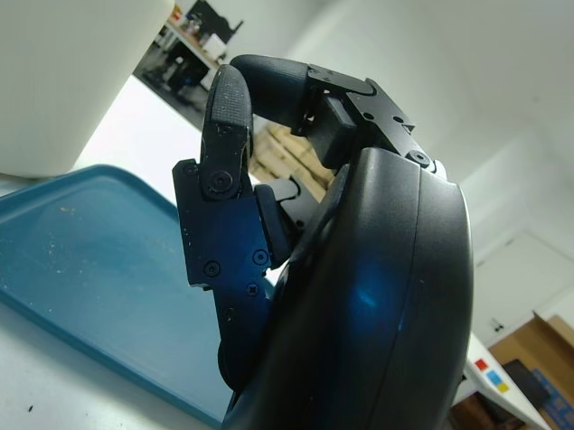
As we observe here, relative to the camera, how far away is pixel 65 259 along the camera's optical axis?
171mm

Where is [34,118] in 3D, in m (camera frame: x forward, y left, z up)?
(0.161, 0.158, 0.060)

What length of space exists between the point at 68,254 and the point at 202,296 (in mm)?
103

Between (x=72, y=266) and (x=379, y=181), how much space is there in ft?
0.647

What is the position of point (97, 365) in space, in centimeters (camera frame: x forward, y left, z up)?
(14.5, 10.4, -8.2)

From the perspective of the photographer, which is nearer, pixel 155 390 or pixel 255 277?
pixel 255 277

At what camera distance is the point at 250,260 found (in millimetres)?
71

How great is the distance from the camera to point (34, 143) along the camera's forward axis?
17.1cm

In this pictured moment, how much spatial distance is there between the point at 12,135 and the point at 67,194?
0.057m

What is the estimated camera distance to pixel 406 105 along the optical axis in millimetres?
3409

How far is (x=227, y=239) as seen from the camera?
7.1cm

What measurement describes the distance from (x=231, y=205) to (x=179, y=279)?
18.2 centimetres

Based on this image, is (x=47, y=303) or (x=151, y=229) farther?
(x=151, y=229)

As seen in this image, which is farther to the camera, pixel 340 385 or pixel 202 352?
pixel 202 352

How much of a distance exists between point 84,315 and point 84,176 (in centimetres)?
12.8

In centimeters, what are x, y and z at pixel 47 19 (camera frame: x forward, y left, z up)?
(13.0, 12.4, 10.1)

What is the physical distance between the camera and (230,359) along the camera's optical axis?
68mm

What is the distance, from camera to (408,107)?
134.64 inches

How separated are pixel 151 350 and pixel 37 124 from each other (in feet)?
0.529

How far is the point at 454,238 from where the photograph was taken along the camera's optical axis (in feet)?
0.205

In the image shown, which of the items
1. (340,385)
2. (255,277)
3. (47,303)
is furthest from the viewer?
(47,303)

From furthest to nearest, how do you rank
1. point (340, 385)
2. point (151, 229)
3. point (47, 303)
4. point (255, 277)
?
1. point (151, 229)
2. point (47, 303)
3. point (255, 277)
4. point (340, 385)

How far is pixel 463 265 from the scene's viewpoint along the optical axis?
0.060 metres
